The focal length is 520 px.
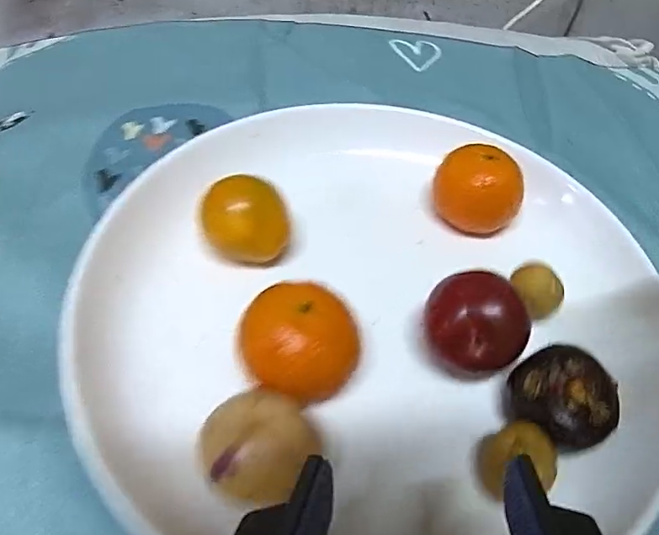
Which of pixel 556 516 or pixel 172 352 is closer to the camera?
pixel 556 516

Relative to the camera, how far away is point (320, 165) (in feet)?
0.890

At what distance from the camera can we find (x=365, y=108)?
0.911 feet

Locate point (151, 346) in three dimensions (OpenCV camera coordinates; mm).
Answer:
(-72, 29, 198)

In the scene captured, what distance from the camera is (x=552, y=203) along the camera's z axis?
25.6 cm

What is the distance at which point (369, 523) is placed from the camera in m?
0.159

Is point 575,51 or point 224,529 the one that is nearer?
point 224,529

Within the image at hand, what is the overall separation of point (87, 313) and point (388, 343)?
0.398 feet

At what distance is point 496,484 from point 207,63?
1.068ft

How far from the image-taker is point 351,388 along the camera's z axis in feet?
0.641

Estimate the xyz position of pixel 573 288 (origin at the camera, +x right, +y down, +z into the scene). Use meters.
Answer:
(0.119, 0.008, 0.233)

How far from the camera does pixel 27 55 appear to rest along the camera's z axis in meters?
0.375

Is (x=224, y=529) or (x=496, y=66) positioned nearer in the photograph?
(x=224, y=529)

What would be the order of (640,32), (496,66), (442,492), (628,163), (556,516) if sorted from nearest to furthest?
(556,516) → (442,492) → (628,163) → (496,66) → (640,32)

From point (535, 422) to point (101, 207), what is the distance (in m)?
0.228

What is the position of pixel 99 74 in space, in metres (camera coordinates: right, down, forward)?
(-0.175, -0.146, 0.342)

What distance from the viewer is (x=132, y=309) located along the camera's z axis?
202mm

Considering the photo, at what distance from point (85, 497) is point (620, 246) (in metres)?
0.261

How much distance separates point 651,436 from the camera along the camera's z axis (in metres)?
0.164

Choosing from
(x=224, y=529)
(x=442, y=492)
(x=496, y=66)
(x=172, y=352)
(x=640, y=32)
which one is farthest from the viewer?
(x=640, y=32)

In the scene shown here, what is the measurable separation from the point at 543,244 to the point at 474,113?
125mm

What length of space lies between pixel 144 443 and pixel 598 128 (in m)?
0.361

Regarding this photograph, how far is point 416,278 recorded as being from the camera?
235 mm
